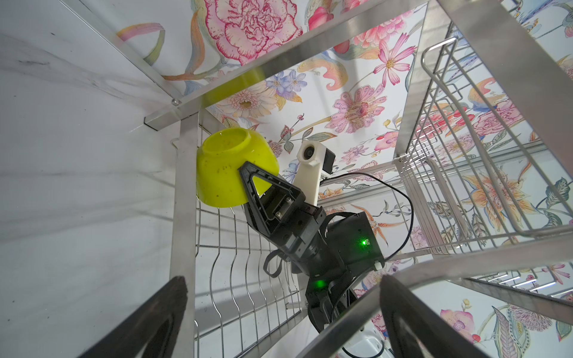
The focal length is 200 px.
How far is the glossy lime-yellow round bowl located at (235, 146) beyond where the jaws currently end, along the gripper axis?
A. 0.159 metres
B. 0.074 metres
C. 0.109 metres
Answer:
A.
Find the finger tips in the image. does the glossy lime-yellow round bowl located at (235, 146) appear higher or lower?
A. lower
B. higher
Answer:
B.
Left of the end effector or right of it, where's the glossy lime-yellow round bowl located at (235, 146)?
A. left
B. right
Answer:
A.
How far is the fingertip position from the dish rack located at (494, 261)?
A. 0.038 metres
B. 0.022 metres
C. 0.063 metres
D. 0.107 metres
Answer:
D.
